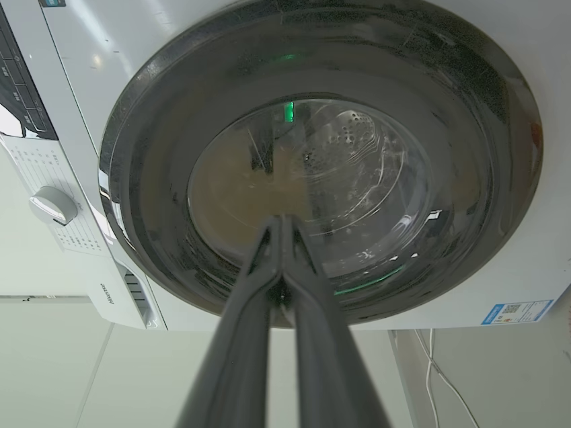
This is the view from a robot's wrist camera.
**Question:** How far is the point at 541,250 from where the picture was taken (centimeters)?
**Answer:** About 51.7 centimeters

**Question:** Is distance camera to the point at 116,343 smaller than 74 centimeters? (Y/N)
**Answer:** N

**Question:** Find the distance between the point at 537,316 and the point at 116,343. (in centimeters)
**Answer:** About 147.8 centimeters

